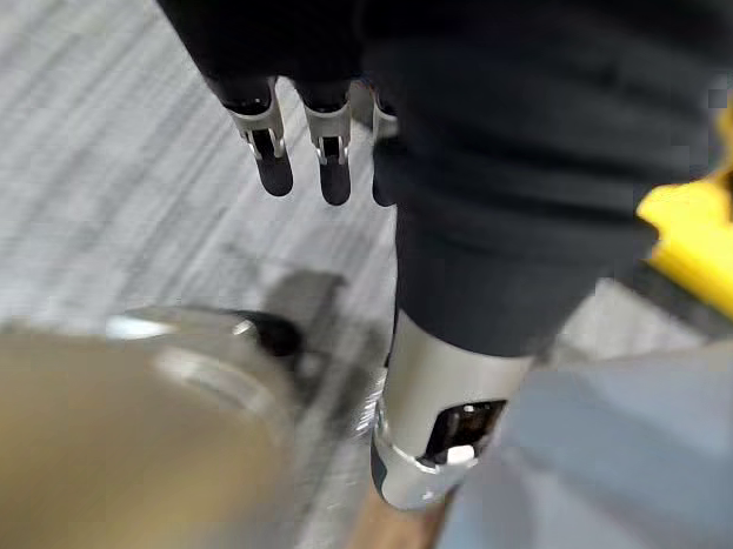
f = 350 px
<question>Give me the direct distance from point 74,516 to point 462,172. In mm, please. Number only.</question>
<answer>167</answer>
<question>What depth would a depth sensor at the camera report for point 74,516 in mm? Number only.</question>
<answer>122</answer>
<question>How far apart, point to point, are point 20,515 and point 222,287 in mm? Number only.</question>
<answer>458</answer>
<question>Say whether point 39,467 is located less than 70 mm from the camera that shot this.</question>
<answer>no</answer>
<question>Estimate the camera's range to point 462,172. In mm, please. Number only.</question>
<answer>55</answer>
<question>Now find how far point 39,467 is from point 464,153. In mm, please. Number only.</question>
<answer>171</answer>
